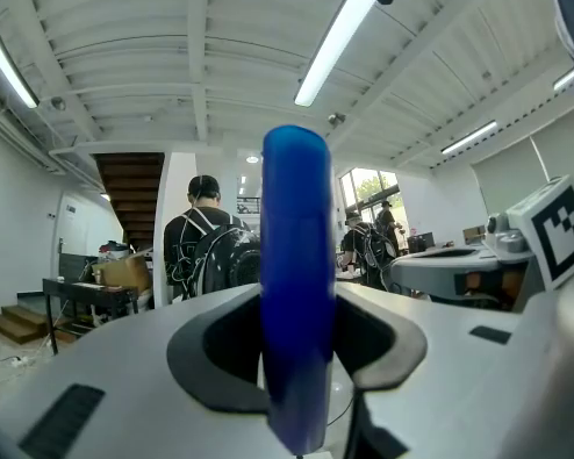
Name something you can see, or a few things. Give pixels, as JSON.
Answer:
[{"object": "bottle", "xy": [295, 294]}]

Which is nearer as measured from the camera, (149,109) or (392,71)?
(392,71)

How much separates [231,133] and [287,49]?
1.384 metres

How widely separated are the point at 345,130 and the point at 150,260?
11.664 ft

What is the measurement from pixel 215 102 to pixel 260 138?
0.846m

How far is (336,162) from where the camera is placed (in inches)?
109.97

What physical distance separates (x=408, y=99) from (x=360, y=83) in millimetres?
801

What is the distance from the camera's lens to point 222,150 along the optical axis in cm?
211.3

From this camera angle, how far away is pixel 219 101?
1615mm

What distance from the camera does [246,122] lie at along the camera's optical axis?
6.642 ft

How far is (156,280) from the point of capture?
1.862 meters

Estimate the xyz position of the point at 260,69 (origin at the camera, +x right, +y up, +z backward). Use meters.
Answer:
(-0.274, 1.521, -1.254)

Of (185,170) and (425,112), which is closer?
(425,112)

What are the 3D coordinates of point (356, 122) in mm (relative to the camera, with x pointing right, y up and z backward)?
(877, 1336, -1853)

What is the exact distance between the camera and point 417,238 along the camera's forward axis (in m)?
4.020

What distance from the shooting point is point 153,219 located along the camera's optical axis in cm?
304.8

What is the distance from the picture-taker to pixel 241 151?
2.282m

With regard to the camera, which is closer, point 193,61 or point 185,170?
point 193,61
